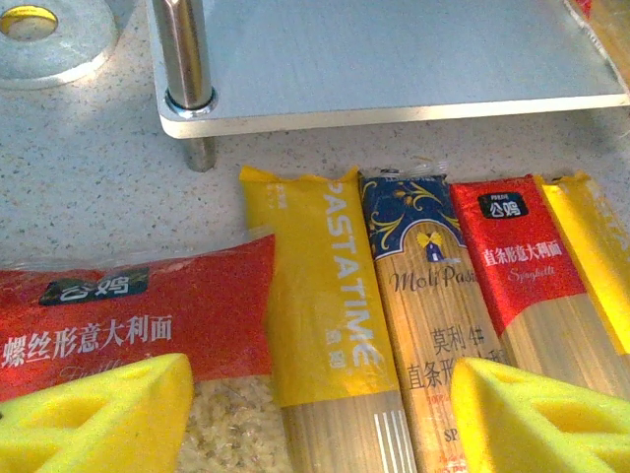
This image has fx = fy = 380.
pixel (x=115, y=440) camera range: 0.062 meters.
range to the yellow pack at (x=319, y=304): 0.230 meters.
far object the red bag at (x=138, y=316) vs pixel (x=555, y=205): Pixel (x=555, y=205).
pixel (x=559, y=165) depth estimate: 0.360 meters.
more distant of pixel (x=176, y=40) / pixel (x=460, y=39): Pixel (x=460, y=39).
